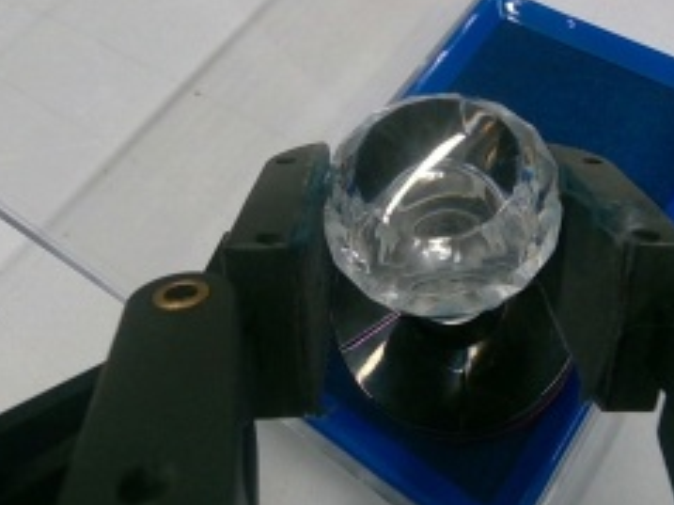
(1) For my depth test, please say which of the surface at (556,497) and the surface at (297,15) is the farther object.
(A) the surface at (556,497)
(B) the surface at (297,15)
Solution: B
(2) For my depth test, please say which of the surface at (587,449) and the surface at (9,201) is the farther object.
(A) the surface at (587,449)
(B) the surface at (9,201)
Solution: B
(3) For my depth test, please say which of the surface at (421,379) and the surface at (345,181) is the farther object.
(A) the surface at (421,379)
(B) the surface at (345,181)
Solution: A
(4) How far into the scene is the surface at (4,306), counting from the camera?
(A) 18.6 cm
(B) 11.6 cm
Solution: A
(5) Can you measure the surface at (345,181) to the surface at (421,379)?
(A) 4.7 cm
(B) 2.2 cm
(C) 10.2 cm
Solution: A
